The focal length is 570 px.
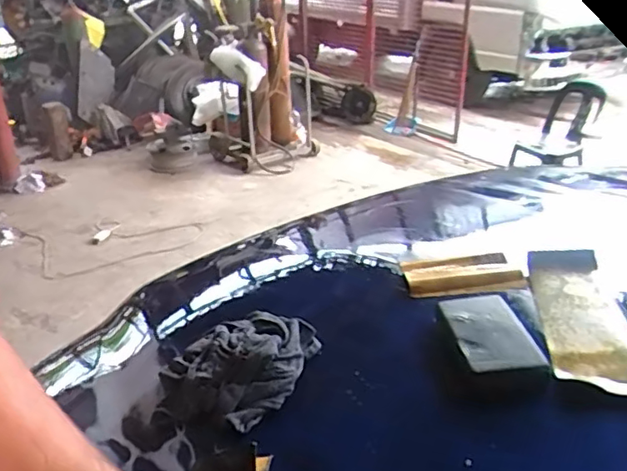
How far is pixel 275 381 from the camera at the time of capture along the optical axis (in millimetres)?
561

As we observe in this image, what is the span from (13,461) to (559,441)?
0.414m

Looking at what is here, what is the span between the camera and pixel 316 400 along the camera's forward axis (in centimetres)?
56.9

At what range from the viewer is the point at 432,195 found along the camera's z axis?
4.604ft

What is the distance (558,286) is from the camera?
69.8 cm

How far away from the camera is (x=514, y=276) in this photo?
0.738 metres

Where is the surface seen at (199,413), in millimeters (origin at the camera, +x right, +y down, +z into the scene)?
(-111, 173, 552)

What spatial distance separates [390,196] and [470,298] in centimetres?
81.1

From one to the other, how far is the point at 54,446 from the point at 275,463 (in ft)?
0.840

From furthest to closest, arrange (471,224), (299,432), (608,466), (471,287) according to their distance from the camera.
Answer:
(471,224)
(471,287)
(299,432)
(608,466)

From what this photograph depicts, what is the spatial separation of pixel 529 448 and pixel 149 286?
0.967m

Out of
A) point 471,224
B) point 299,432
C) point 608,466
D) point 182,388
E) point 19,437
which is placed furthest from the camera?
point 471,224

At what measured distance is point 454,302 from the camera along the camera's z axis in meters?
0.666

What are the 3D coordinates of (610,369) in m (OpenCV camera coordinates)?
(0.281, 0.127, 0.559)

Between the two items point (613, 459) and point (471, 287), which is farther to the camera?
point (471, 287)

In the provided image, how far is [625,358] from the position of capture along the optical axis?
0.570 meters

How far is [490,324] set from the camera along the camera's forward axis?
605 mm

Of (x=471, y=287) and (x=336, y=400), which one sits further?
(x=471, y=287)

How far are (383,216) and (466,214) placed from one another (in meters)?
0.208

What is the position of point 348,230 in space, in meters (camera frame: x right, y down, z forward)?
(0.098, -0.015, 1.604)

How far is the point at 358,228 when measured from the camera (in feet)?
5.198

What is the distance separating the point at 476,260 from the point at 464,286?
0.280 ft

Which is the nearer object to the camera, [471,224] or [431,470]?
[431,470]
